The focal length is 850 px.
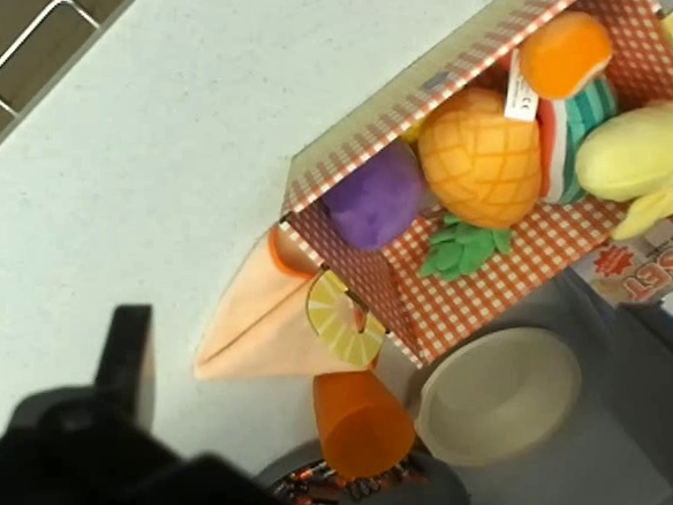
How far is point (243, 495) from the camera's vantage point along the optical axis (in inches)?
3.67

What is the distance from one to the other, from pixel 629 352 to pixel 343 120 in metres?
0.491

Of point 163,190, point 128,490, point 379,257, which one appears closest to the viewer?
point 128,490

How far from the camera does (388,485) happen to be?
84.6cm

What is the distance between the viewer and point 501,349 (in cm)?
79.4

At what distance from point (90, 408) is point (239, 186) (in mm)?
539

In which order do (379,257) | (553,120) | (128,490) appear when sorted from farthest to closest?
(379,257) → (553,120) → (128,490)

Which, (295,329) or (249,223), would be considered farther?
(295,329)

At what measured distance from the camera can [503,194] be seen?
23.50 inches

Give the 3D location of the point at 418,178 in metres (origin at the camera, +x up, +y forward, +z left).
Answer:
(0.053, 0.616, -0.057)

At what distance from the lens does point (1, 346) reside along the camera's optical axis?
65.5 cm

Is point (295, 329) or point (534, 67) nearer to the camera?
point (534, 67)

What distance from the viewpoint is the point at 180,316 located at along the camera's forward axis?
691 millimetres

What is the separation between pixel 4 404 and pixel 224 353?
0.191 m

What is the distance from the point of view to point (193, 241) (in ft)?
2.158

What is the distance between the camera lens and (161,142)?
0.609m

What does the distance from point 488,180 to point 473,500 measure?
442 mm

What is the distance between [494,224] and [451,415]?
265 mm

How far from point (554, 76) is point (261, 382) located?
366 millimetres

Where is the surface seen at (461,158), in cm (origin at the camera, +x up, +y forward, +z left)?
(6.4, 58.9, -8.3)

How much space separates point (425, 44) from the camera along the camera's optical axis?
2.074 ft

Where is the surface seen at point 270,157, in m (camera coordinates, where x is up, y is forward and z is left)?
(0.073, 0.642, 0.051)

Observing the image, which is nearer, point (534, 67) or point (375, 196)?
point (534, 67)
